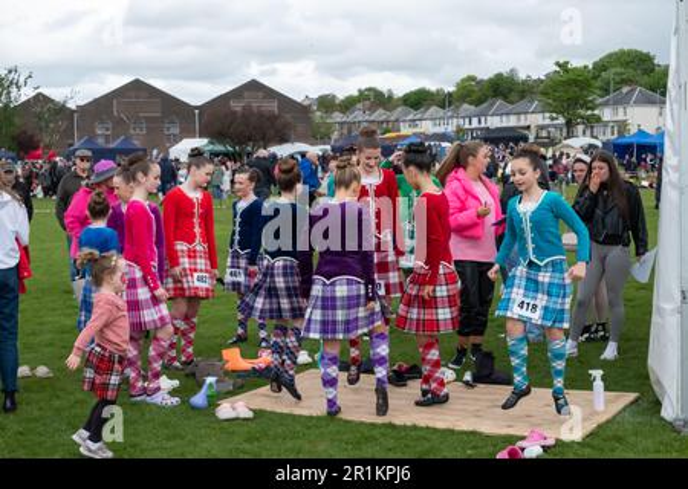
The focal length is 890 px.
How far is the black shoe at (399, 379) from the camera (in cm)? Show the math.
Edges: (388, 378), (408, 378)
Actual span across the line of sight ≈ 18.6 cm
Span in the image = 408 − 388 = 20 px
Depth = focal length × actual span / span in the image = 890 × 18.6 / 20 = 827.7 cm
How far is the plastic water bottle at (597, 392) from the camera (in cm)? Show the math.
Edges: (595, 368), (598, 411)
Actual span across the line of sight ≈ 33.4 cm
Span in the image = √((598 − 595)² + (411 − 368)²) = 43 px
Depth = focal length × actual span / span in the image = 890 × 33.4 / 43 = 691.3 cm
